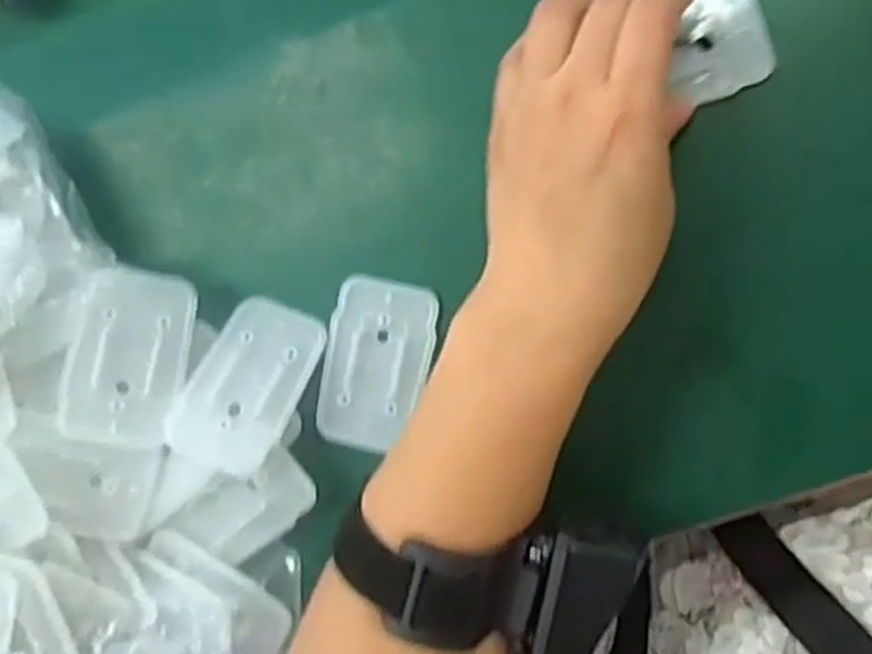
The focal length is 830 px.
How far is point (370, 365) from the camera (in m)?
0.346
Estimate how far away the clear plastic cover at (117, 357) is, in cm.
33.5
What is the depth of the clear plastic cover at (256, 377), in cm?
34.2
